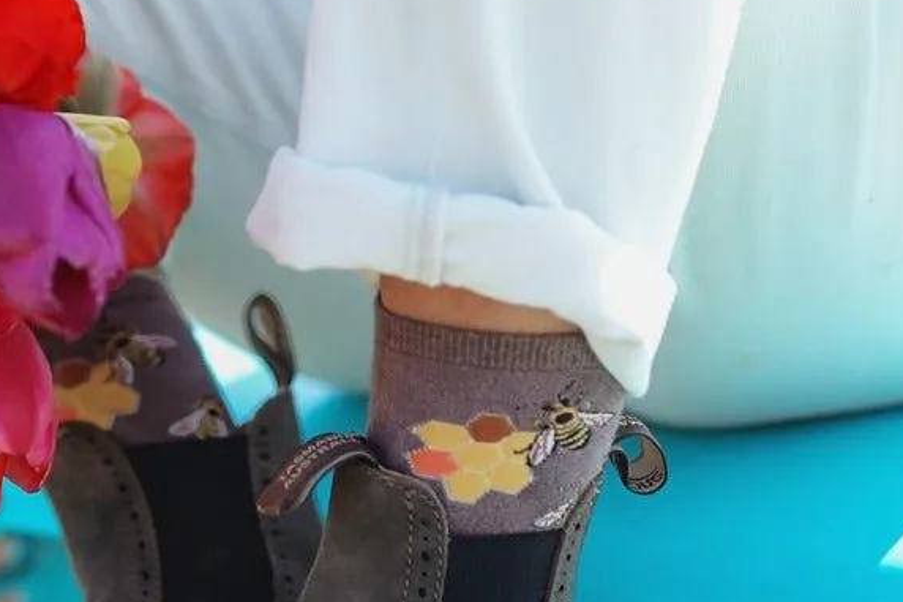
depth of the gray sock @ (x=491, y=419): 113.4 cm.
depth of the rolled pant cuff: 110.5 cm.
depth of the teal metal fender: 127.3 cm.
the gray sock @ (x=491, y=419) - width: 8.5 cm.
true distance the teal metal fender @ (x=889, y=544) to the rolled pant cuff @ (x=471, y=250): 26.4 cm.
approx. length of the rolled pant cuff: 14.1 cm.
